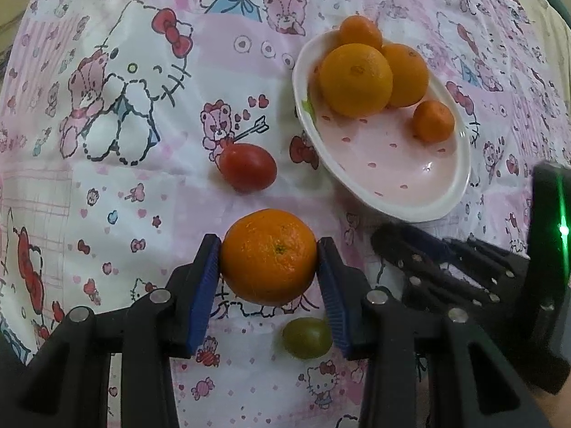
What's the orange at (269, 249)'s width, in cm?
4.0

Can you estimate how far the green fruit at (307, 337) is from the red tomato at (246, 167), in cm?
11.5

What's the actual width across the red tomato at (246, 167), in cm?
3.8

